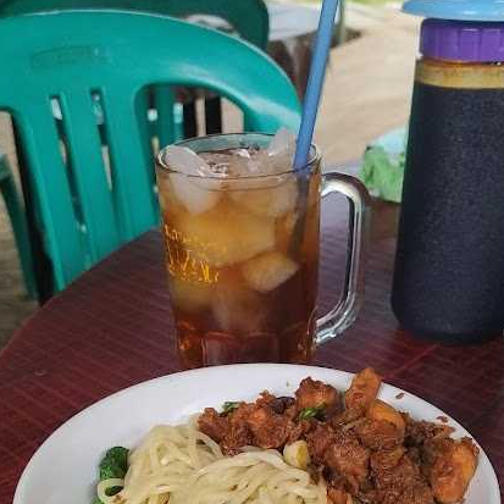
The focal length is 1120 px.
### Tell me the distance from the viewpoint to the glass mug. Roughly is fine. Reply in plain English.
Approximately 574 millimetres.

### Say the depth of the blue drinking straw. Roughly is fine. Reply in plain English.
The blue drinking straw sits about 538 millimetres away.

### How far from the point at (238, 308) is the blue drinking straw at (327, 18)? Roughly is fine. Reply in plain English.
I get 151 millimetres.

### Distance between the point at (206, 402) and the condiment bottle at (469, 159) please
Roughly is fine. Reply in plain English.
Estimated: 199 millimetres.

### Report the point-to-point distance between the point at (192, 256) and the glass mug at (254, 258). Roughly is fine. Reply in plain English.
Approximately 32 millimetres.

